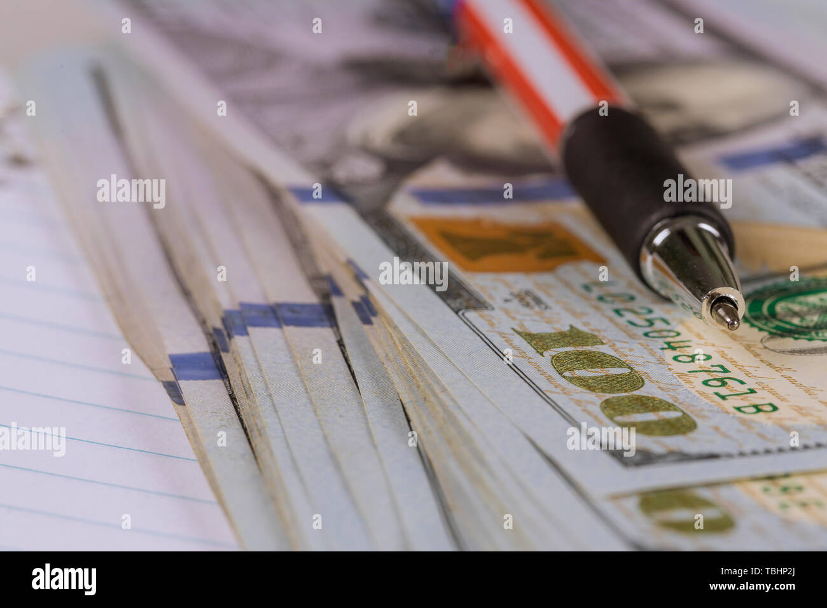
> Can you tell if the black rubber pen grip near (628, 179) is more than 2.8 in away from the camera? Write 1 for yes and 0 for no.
1
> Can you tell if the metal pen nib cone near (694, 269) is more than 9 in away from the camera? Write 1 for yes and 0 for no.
0
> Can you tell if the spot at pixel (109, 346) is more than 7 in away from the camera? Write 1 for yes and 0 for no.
0
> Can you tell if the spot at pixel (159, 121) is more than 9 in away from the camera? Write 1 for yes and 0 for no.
0
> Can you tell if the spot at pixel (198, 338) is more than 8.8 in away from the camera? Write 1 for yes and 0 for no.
0
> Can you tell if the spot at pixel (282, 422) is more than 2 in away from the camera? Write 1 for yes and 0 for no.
1
